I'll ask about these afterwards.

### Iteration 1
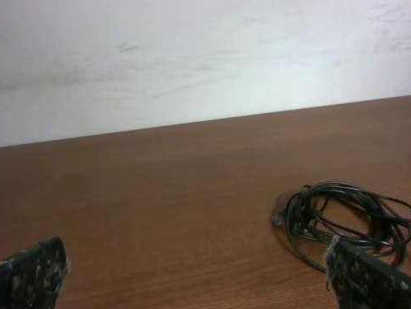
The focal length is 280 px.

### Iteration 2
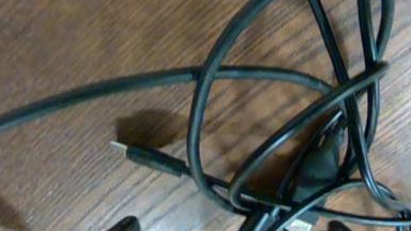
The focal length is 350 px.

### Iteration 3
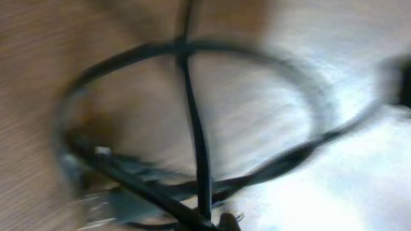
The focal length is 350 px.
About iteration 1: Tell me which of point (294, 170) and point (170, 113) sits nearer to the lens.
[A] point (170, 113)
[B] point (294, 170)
[B] point (294, 170)
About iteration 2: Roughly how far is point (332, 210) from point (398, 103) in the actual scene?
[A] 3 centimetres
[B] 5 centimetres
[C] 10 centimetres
[B] 5 centimetres
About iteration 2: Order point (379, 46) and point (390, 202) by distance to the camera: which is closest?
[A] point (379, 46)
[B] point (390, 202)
[A] point (379, 46)
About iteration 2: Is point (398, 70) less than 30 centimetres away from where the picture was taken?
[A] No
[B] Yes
[B] Yes
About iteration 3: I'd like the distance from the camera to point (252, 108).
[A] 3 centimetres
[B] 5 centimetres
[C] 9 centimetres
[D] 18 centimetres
[D] 18 centimetres
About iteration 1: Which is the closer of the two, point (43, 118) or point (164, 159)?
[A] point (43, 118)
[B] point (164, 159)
[B] point (164, 159)
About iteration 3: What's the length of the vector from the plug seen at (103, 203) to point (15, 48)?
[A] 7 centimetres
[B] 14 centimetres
[A] 7 centimetres
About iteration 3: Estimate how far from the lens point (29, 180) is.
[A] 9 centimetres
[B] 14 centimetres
[B] 14 centimetres
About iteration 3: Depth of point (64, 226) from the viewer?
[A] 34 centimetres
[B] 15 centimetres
[B] 15 centimetres
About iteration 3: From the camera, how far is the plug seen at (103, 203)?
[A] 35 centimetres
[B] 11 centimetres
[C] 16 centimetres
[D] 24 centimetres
[C] 16 centimetres
